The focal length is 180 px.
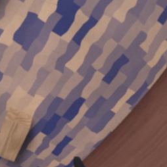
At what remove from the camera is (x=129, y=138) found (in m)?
0.501

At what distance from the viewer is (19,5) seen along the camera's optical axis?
153mm

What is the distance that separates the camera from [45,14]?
16.0cm

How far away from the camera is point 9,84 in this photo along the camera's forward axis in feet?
0.593

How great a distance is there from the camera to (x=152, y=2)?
6.59 inches

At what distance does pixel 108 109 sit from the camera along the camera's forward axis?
20.6 cm

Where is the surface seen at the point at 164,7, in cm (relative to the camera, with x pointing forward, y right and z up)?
(17.1, 8.8, 7.7)

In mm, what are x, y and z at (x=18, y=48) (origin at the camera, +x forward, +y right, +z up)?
(168, -62, 35)

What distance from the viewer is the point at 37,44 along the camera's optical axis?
17.0cm

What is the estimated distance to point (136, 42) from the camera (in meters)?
0.181

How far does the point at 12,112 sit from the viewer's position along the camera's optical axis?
18.4 cm
